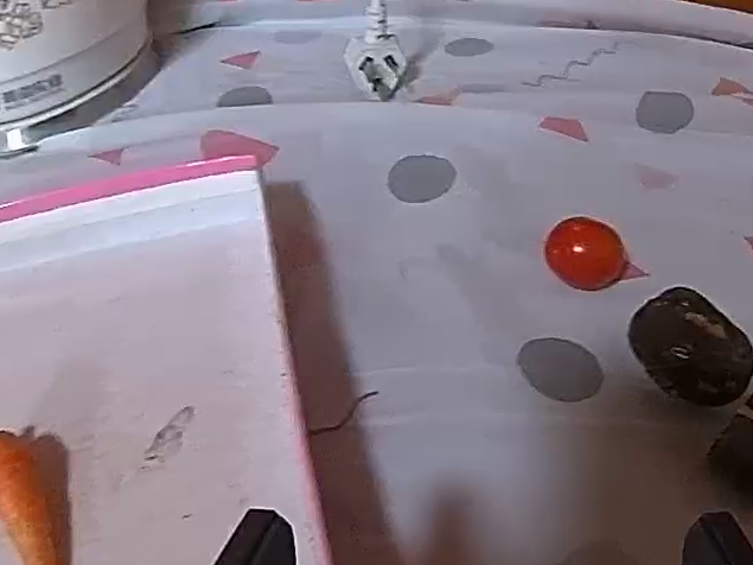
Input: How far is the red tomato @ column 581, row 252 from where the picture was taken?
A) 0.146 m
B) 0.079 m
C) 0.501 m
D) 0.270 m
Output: D
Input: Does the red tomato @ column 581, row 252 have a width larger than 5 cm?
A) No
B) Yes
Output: A
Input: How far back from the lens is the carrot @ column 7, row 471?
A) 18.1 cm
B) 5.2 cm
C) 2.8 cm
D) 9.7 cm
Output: A
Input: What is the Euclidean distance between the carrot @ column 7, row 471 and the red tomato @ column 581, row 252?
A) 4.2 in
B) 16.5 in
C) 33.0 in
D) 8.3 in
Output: D
